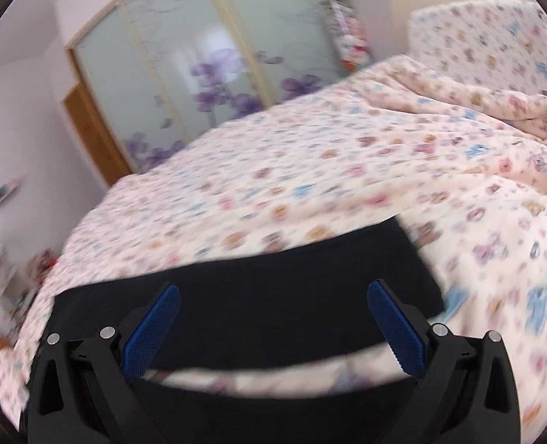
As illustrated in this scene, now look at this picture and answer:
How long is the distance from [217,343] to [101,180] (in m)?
3.667

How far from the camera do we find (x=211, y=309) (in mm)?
248

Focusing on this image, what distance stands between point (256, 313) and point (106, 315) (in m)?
0.305

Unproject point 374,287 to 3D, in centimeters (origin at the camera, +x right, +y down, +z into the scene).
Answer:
(5.1, 3.3, 10.4)

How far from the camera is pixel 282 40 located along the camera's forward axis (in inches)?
56.10

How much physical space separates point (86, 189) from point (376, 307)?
11.707 ft

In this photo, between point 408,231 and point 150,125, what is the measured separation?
229.0cm

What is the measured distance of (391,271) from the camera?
0.201 metres

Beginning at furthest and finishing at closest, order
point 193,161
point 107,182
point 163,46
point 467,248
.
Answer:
1. point 107,182
2. point 163,46
3. point 193,161
4. point 467,248

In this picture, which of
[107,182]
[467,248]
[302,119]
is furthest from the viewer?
[107,182]

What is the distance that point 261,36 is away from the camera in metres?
1.400

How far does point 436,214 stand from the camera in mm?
219

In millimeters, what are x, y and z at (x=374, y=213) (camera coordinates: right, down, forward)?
(130, -11, 273)

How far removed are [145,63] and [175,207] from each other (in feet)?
6.160

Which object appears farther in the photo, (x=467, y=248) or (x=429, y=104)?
(x=429, y=104)

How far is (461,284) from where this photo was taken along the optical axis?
0.151m

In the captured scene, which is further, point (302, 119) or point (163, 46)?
point (163, 46)

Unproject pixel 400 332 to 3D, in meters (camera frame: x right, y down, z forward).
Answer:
(0.050, 0.044, 0.072)

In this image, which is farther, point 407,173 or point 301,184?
point 301,184

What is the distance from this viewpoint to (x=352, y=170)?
35.5 centimetres

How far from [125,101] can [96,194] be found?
167.0 cm

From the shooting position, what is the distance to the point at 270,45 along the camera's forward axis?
4.760ft

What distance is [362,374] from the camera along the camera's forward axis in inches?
5.68
